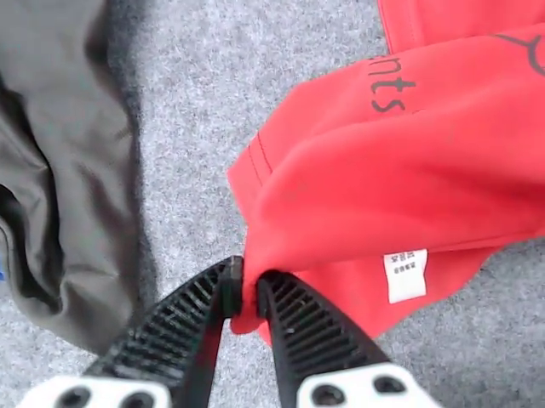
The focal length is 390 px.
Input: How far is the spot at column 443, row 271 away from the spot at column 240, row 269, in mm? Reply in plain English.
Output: The Euclidean distance from the spot at column 443, row 271 to the spot at column 240, row 269 measures 94 millimeters.
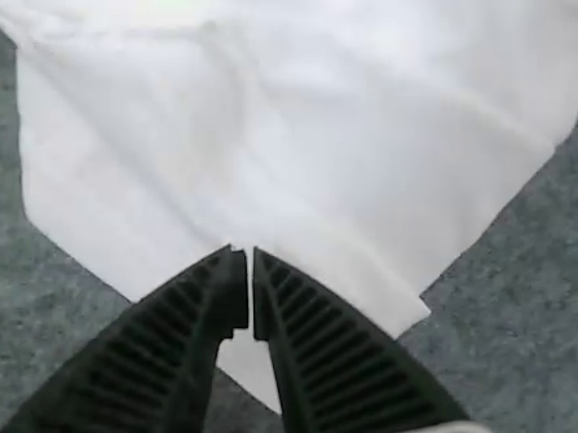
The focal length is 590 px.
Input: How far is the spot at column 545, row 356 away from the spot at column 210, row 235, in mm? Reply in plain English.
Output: The Euclidean distance from the spot at column 545, row 356 to the spot at column 210, row 235 measures 120 millimeters.
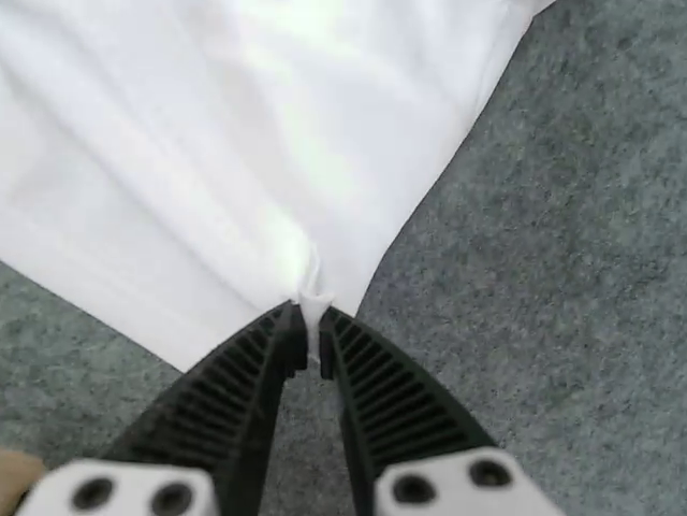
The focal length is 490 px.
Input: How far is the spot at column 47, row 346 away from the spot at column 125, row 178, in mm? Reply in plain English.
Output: The Euclidean distance from the spot at column 47, row 346 to the spot at column 125, row 178 measures 56 millimeters.
